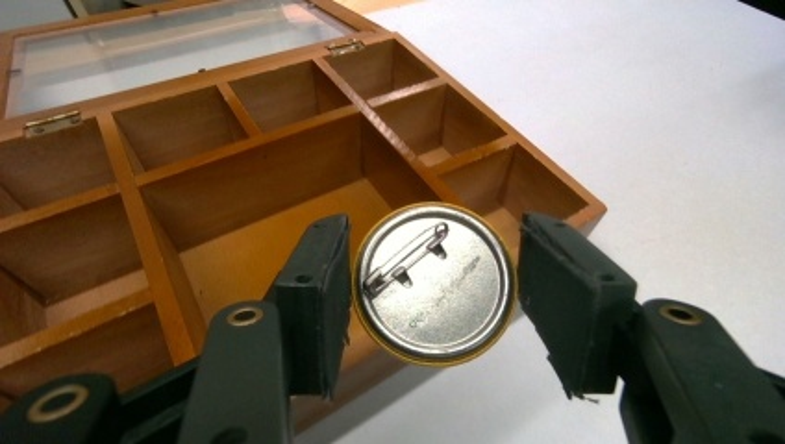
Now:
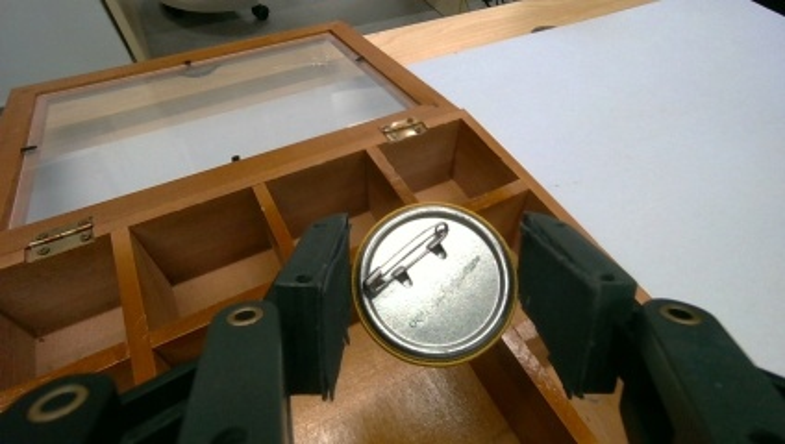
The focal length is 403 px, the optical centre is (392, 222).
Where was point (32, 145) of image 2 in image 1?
[16, 69]
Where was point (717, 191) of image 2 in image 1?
[617, 105]
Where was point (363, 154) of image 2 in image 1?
[312, 64]
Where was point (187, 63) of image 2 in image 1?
[154, 13]
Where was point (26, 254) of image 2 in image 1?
[25, 131]
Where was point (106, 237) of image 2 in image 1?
[93, 121]
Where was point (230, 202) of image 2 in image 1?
[198, 98]
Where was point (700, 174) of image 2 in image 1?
[604, 93]
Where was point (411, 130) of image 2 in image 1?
[352, 46]
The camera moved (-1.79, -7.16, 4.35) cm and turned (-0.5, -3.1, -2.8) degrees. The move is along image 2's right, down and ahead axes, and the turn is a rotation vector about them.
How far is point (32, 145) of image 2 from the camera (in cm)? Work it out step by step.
In image 1: (16, 69)
Lens distortion: small
With the camera's turn undone = (16, 69) rotated by (0.5, 3.1, 2.8) degrees = (61, 55)
Shift in y = 55 - 145 = -90 px
Pixels from centre = 55 - 222 = -167 px
Depth = (focal length * move down - pixels from centre * move ahead) / shift = (403 * (-7.16) - (-167) * 4.35) / (-90) = (-2885.48 - (-726.45)) / (-90) = -2159.03 / (-90) = 24.0 cm
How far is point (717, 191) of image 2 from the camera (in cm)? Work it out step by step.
In image 1: (617, 105)
Lens distortion: small
With the camera's turn undone = (617, 105) rotated by (0.5, 3.1, 2.8) degrees = (653, 109)
Shift in y = 109 - 191 = -82 px
Pixels from centre = 109 - 222 = -113 px
Depth = (focal length * move down - pixels from centre * move ahead) / shift = (403 * (-7.16) - (-113) * 4.35) / (-82) = (-2885.48 - (-491.55)) / (-82) = -2393.93 / (-82) = 29.2 cm
